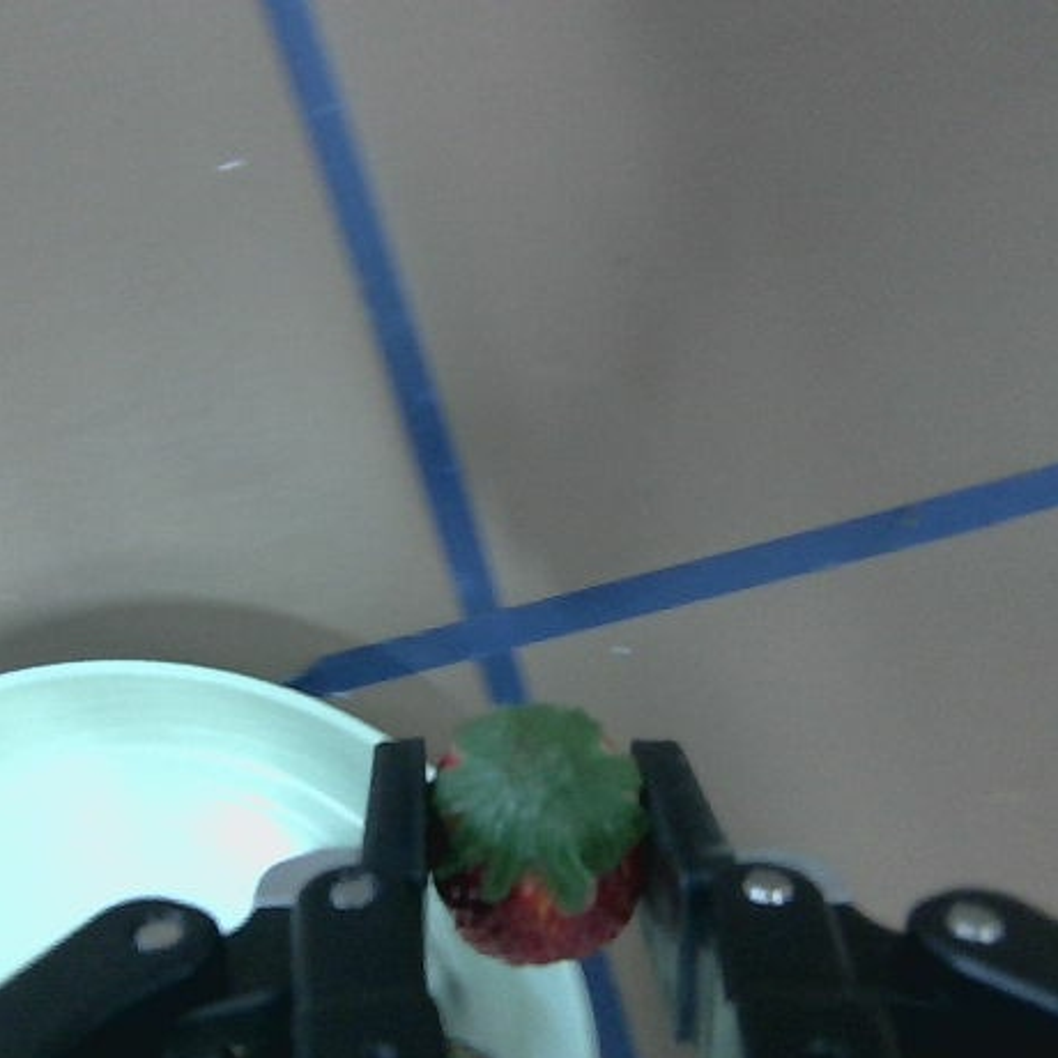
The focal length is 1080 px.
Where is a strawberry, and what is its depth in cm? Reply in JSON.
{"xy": [537, 803], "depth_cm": 14.0}
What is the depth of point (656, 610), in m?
0.25
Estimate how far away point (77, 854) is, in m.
0.26
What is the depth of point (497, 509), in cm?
24.4
